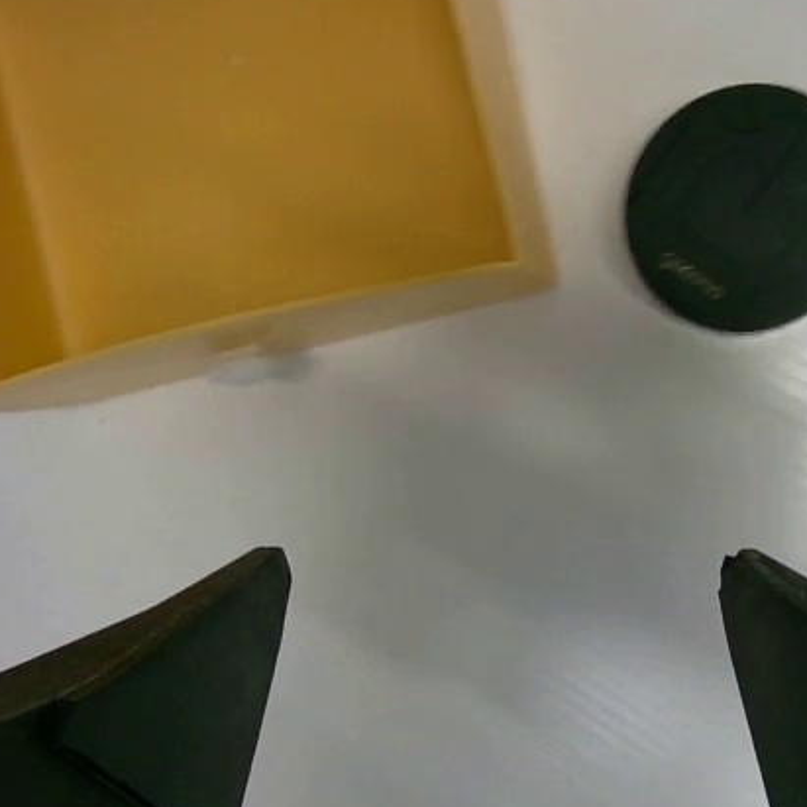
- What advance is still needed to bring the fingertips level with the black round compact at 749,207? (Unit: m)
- 0.092 m.
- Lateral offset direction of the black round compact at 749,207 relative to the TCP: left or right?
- Right.
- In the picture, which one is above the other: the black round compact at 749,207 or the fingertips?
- The black round compact at 749,207.
